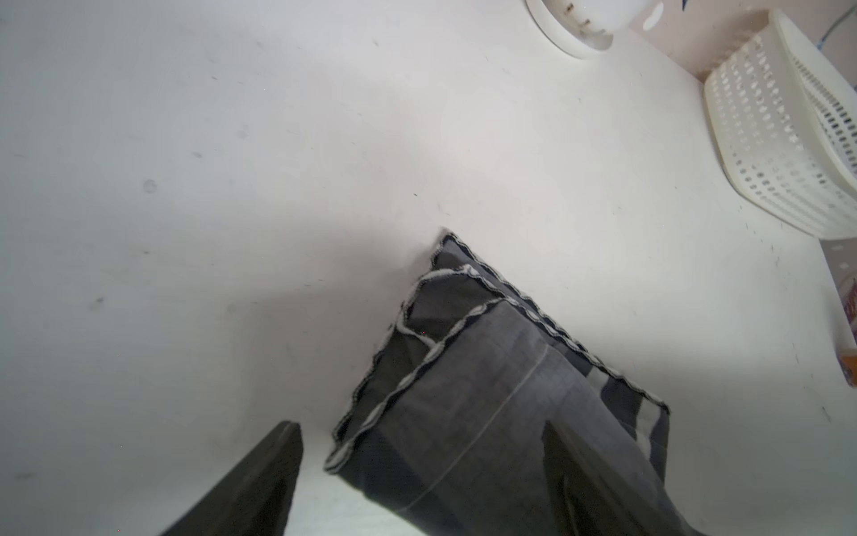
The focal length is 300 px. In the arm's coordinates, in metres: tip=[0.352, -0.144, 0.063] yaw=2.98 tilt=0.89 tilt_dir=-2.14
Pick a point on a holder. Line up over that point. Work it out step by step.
Holder: at (579, 28)
Spot straight below the gripper: (376, 413)
Error right in the image ≈ 0.176 m
Error up in the image ≈ 0.306 m
Image right, in the arm's axes = (cos(yaw), sin(yaw)) = (cos(2.98), sin(2.98)) = (-0.987, 0.161)
Image up, in the arm's axes = (-sin(yaw), cos(yaw)) = (-0.161, -0.987)
Move = error right * image right + error up * image up = 0.176 * (-0.987, 0.161) + 0.306 * (-0.161, -0.987) = (-0.223, -0.274) m
New position = tip + move = (0.352, -0.144) + (-0.223, -0.274) = (0.129, -0.418) m
Length of the move = sqrt((-0.223)^2 + (-0.274)^2) = 0.353 m
Already lined up (within 0.02 m)? 0.353 >= 0.02, so no
